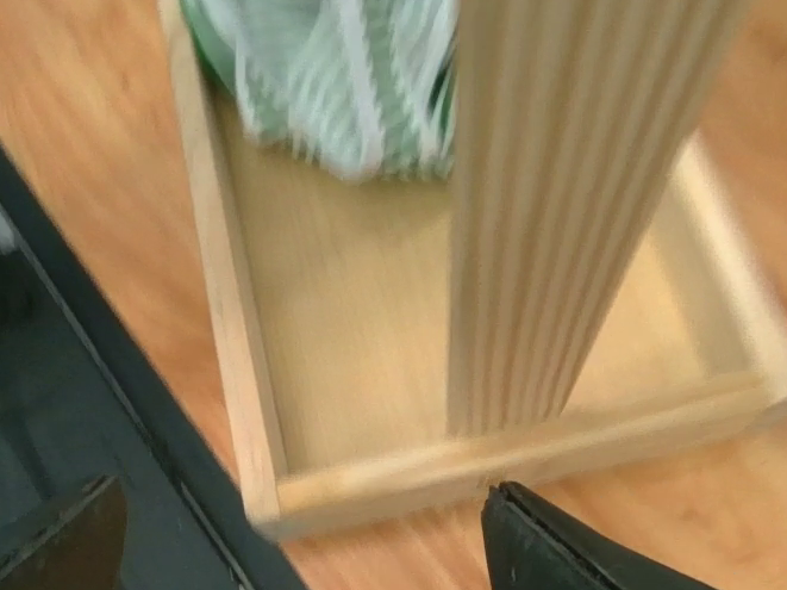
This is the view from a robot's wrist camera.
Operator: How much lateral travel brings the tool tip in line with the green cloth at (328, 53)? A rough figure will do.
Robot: Maybe 11 mm right.
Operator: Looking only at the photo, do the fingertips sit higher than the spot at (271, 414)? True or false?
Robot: False.
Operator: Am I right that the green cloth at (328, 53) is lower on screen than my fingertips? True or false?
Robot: False.
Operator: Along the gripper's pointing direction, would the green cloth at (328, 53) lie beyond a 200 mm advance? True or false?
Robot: True.
